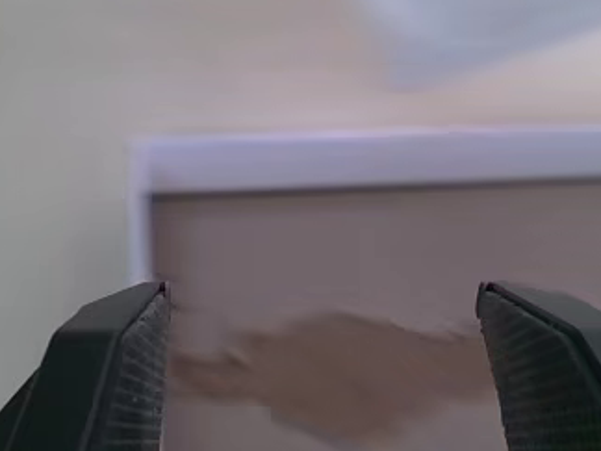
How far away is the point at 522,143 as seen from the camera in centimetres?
18.5

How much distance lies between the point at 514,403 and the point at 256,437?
66mm

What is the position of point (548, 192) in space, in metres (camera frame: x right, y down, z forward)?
(0.062, -0.008, 0.188)

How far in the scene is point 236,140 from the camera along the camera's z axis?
0.173 meters

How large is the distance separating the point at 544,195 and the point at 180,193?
91 mm

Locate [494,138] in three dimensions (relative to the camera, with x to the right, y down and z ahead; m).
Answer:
(0.047, -0.021, 0.182)

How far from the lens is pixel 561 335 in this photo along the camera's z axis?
0.076 meters

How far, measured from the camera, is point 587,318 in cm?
8.0

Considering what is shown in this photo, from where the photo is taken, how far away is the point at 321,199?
0.574 feet

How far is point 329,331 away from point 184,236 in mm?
38

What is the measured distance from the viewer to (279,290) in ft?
0.529

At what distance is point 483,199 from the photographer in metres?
0.183

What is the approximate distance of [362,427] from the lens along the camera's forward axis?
5.81 inches

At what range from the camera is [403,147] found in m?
0.178

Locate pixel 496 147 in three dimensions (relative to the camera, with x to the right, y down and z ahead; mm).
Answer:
(48, -19, 183)
